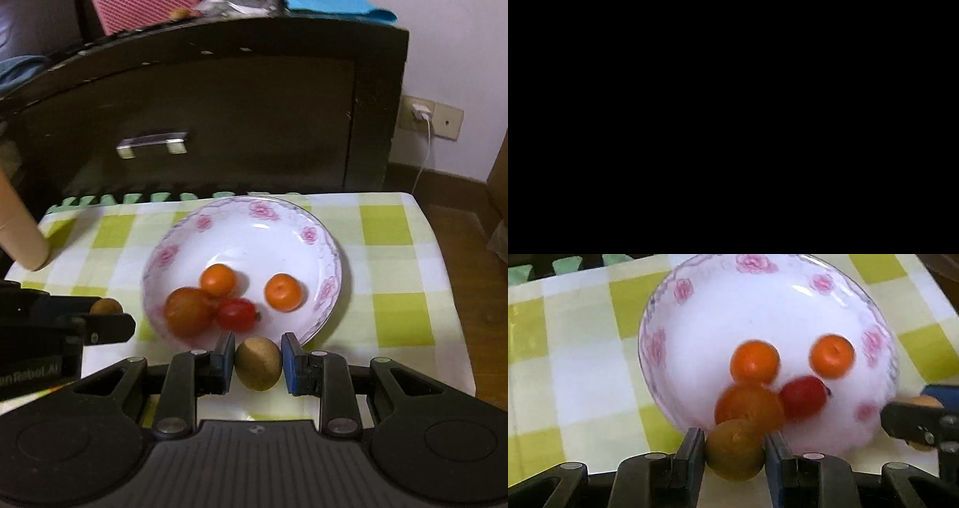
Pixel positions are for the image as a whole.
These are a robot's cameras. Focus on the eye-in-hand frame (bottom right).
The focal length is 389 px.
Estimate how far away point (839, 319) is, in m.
0.30
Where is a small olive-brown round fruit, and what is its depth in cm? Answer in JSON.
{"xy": [735, 449], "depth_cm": 13.8}
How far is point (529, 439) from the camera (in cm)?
22.7
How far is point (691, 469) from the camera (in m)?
0.11
